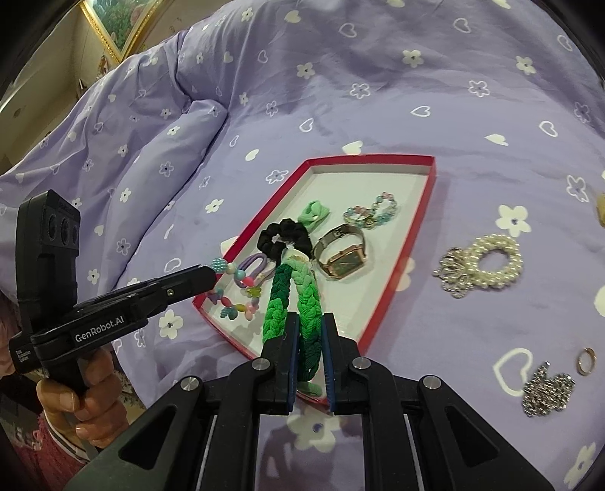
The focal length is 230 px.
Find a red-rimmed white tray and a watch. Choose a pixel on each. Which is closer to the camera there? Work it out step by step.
Red-rimmed white tray: pixel (343, 181), depth ≈ 32.5 cm
Watch: pixel (349, 260), depth ≈ 21.6 cm
Compare the depths: 21.6 < 32.5
Closer: watch
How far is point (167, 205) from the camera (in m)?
0.568
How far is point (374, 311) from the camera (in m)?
0.161
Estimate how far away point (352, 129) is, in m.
0.378
